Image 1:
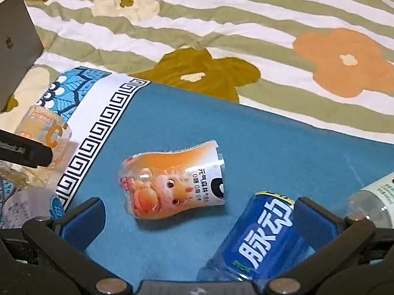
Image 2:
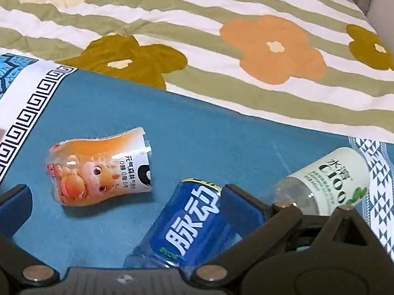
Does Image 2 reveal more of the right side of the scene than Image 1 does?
yes

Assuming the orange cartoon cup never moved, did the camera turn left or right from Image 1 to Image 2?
right

